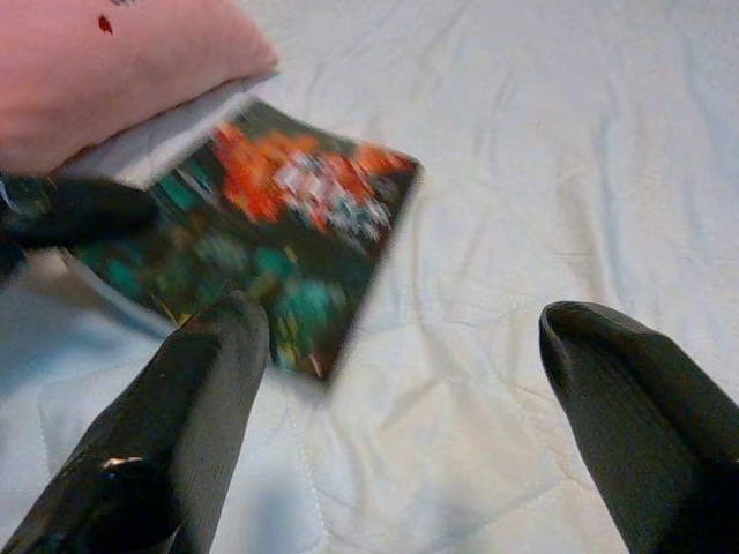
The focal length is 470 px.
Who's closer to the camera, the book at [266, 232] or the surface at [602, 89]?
the book at [266, 232]
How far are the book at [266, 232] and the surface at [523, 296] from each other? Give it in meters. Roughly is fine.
0.16 meters
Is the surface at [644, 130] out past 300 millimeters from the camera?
yes
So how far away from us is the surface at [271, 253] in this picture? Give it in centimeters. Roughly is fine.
27 centimeters
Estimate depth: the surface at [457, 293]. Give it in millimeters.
286 millimeters
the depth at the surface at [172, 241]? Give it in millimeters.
257 millimeters
